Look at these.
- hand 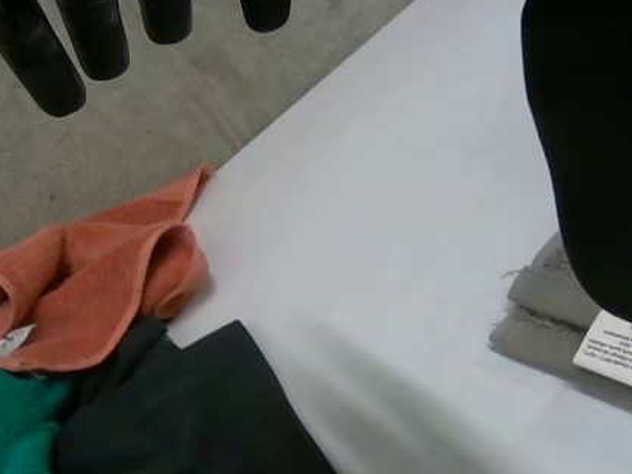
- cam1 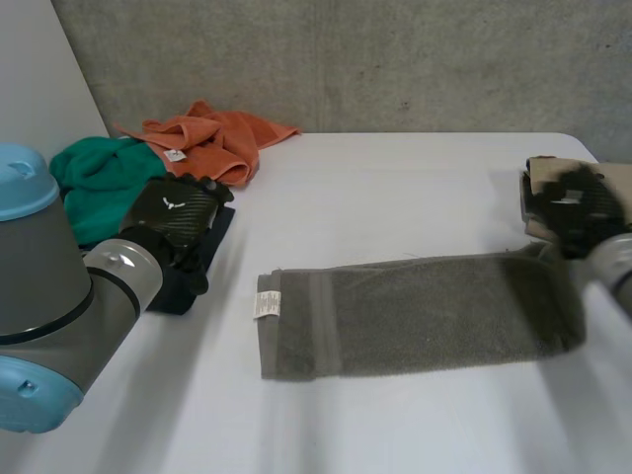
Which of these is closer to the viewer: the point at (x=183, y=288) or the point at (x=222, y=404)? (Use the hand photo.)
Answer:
The point at (x=222, y=404)
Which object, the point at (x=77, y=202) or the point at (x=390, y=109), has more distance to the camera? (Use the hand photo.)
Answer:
The point at (x=77, y=202)
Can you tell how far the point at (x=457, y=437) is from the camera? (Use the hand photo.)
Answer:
26.7 centimeters
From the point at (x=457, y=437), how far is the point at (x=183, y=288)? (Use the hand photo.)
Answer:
24.4 centimeters
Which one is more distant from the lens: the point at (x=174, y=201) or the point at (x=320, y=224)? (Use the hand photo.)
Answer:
The point at (x=174, y=201)
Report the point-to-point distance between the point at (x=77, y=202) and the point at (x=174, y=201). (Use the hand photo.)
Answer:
11.2 centimeters
